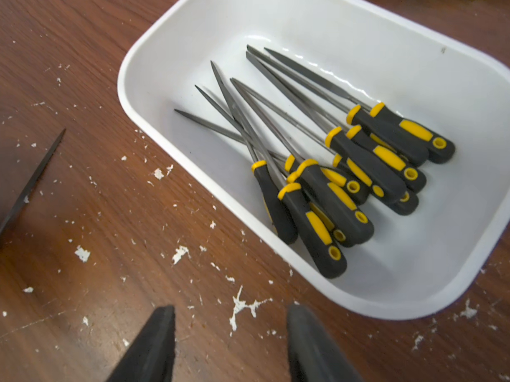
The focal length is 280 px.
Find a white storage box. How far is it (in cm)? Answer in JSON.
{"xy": [257, 3], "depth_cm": 25.1}
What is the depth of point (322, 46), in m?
0.239
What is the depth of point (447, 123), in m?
0.197
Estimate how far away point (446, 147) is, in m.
0.197
